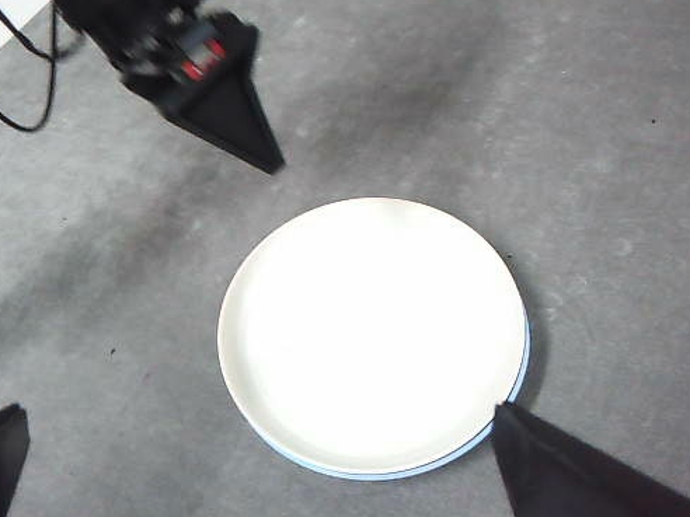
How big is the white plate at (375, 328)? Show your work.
Actual span ≈ 19.9 cm
Edges: (238, 406), (508, 271)
Apparent span = √((508 − 238)² + (406 − 271)²) = 302 px
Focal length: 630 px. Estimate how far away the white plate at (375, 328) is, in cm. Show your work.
Distance = focal length × actual span / apparent span = 630 × 19.9 / 302 = 41.5 cm
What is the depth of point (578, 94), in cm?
52.3
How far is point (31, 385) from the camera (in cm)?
51.1
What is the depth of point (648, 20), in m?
0.548
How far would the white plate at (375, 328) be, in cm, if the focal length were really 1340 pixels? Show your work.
Distance = focal length × actual span / apparent span = 1340 × 19.9 / 302 = 88.3 cm
